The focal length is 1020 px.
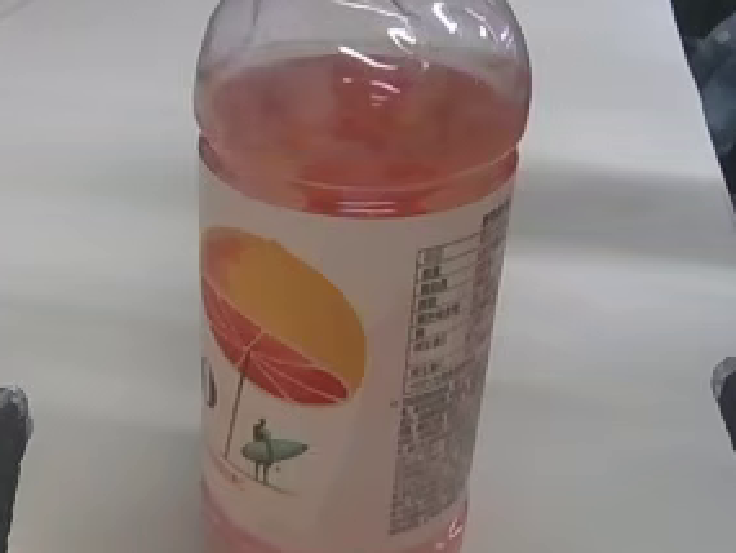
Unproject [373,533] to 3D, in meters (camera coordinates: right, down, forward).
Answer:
(0.001, 0.052, 0.206)

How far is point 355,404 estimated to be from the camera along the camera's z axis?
0.19 metres

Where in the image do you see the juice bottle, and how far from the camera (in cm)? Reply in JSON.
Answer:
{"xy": [360, 215], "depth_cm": 17.3}

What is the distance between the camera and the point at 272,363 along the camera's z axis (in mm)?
187

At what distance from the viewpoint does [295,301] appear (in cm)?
18.0

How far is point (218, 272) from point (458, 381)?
0.168 ft

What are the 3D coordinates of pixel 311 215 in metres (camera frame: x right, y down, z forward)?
(-0.010, -0.010, 0.173)

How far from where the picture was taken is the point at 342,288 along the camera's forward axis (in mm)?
178

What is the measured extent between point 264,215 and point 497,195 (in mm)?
43

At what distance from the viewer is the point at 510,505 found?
0.26m

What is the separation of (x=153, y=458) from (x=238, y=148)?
12.4 centimetres

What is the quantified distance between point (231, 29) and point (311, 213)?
0.111 ft

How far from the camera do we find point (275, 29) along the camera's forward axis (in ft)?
0.56

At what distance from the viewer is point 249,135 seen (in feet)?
0.56

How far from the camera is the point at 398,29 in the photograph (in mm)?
171
